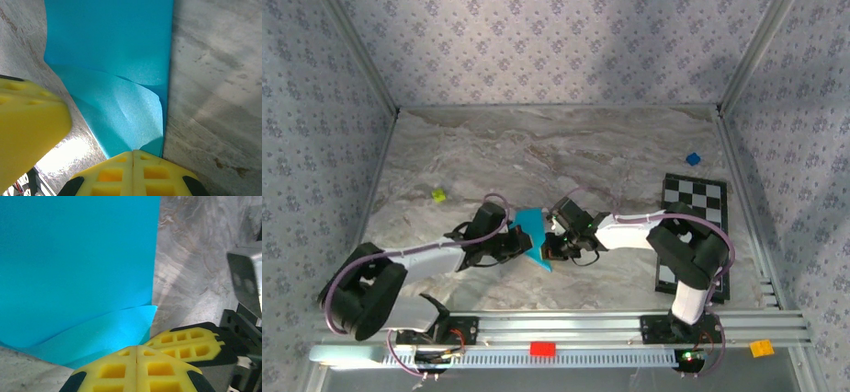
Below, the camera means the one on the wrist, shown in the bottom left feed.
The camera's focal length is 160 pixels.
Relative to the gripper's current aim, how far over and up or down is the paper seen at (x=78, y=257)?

1.2 inches to the left and 2.1 inches up

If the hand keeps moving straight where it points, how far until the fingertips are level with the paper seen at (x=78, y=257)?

~0.6 inches

